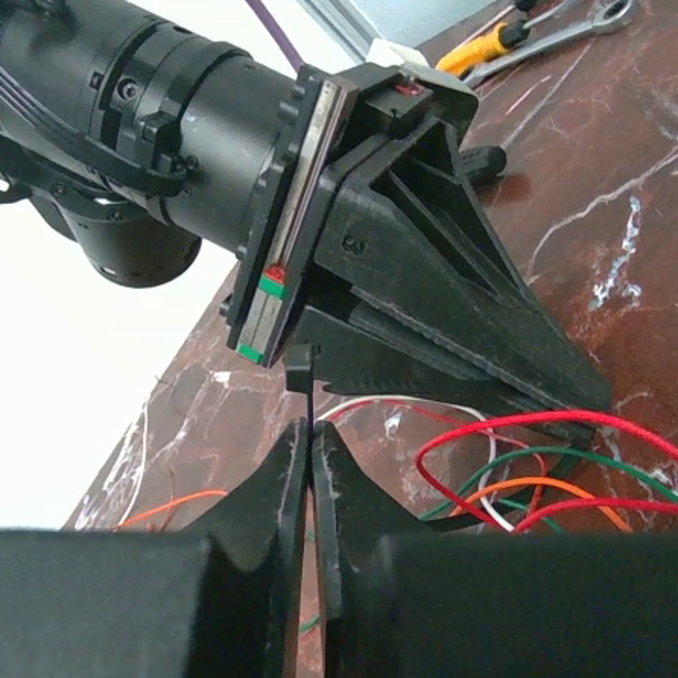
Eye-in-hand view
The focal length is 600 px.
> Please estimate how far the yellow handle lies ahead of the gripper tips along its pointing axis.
334 mm.
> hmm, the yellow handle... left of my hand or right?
Right.
